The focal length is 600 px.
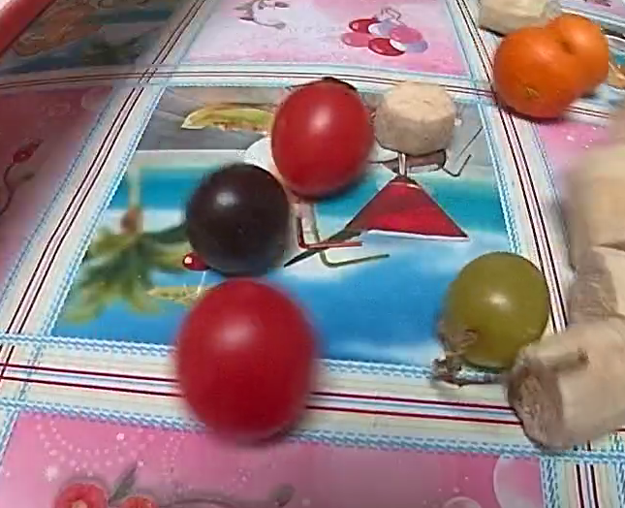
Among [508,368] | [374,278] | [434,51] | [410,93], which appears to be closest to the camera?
[508,368]

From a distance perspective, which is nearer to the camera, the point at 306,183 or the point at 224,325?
the point at 224,325

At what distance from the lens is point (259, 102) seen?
217 millimetres

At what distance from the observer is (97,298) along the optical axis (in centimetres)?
14.8

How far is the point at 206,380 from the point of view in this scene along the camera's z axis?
10.8 centimetres

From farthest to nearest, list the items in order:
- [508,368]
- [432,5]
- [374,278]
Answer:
[432,5] > [374,278] > [508,368]

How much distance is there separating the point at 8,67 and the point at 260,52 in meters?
0.123

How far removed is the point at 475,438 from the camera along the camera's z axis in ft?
0.400

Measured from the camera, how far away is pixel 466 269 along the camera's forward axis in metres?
0.131

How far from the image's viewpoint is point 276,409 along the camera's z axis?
0.110 m

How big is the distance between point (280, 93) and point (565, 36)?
11.1 cm

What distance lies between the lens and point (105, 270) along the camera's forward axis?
0.509 ft

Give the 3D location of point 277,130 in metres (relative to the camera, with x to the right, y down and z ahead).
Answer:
(-0.010, -0.036, 0.170)

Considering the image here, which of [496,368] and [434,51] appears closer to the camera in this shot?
[496,368]

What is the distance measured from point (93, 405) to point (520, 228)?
12.9 centimetres

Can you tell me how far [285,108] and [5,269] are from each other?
93mm

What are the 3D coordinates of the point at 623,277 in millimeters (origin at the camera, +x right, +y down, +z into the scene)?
(76, 3, 132)

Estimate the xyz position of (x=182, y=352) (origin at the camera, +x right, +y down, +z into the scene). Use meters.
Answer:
(-0.025, 0.019, 0.111)

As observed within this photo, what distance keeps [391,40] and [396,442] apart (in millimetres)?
201

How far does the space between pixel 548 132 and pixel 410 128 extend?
6.5 cm

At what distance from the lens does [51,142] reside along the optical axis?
0.659 feet

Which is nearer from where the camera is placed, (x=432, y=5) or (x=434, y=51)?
(x=434, y=51)

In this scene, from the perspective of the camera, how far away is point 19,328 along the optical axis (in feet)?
0.461
